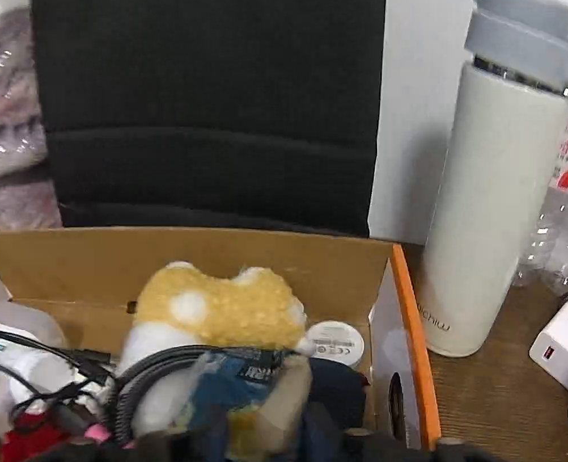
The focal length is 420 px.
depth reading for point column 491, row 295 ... 23.8 centimetres.
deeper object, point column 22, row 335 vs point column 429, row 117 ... Point column 429, row 117.
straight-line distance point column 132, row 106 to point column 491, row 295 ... 26.5 centimetres.
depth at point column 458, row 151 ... 21.4 centimetres.
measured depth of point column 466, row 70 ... 19.6 centimetres.
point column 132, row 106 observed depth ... 27.0 centimetres.
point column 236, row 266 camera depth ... 27.0 centimetres.
